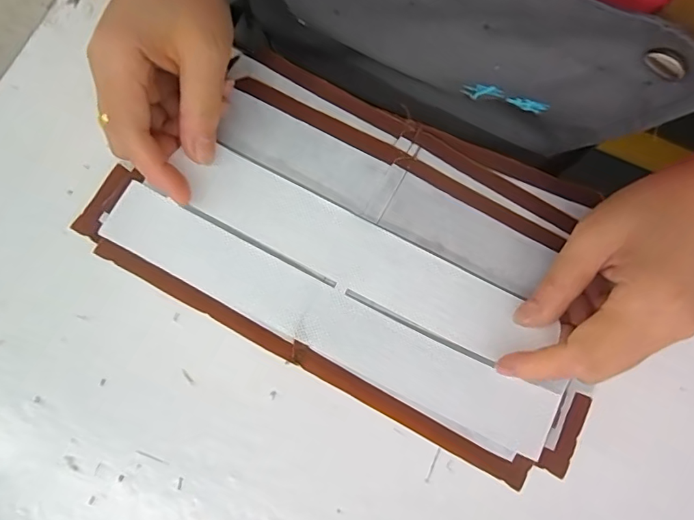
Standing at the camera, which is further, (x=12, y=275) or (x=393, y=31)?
(x=12, y=275)

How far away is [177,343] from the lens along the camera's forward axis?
0.257 metres

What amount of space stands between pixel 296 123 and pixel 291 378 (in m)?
0.138

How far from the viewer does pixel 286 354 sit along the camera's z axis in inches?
9.57

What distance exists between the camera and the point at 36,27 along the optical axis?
0.979 ft

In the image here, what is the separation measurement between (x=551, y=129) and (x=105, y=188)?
237 mm

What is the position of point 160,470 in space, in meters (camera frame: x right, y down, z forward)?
(-0.090, 0.101, 0.243)

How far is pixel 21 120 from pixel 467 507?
315 millimetres

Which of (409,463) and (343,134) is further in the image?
(343,134)

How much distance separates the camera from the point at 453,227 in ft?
0.850

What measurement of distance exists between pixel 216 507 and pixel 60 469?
0.255 ft

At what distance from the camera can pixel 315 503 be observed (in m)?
0.238

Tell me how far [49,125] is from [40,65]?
0.124 ft

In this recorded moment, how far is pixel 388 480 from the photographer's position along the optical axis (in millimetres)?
240

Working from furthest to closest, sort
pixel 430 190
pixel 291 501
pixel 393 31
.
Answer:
1. pixel 430 190
2. pixel 291 501
3. pixel 393 31

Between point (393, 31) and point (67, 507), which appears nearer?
point (393, 31)

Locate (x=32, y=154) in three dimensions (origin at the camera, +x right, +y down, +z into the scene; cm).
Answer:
(-17.2, -5.8, 28.1)

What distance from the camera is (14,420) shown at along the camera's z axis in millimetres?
249

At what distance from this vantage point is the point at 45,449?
0.247 meters

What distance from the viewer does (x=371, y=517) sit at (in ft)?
0.774

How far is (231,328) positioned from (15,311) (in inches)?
4.45

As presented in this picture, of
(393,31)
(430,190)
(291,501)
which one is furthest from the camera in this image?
(430,190)

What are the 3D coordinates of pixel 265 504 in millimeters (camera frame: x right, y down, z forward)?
(-39, 117, 239)
